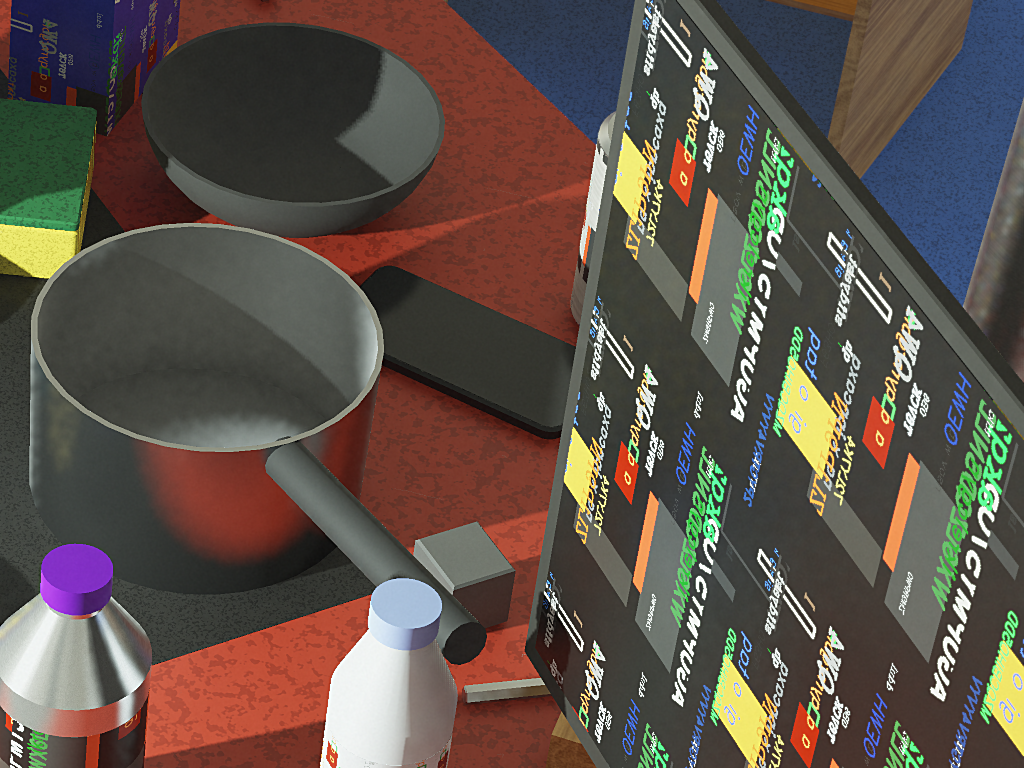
The straight-line distance between the bottle at (393, 687) and the phone at (472, 351) is 41 centimeters.
A string stretched from the pot at (219, 380) to the bowl at (291, 127) would measure 22 centimeters.
The z-distance from the camera to the pot at (219, 380) is 193 centimeters.
From where the picture was taken, the phone at (472, 351) is about 196 centimeters away.
Of the bowl at (291, 127) and the bottle at (393, 687), the one nearer the lens is the bottle.
Pixel (569, 356) is more remote from the camera than pixel (566, 557) by 38 centimeters.
Seen from the camera, pixel (667, 729) lies further off than pixel (1004, 715) by about 25 centimeters.
Of pixel (821, 519) and pixel (378, 97), the more remote from the camera is pixel (378, 97).
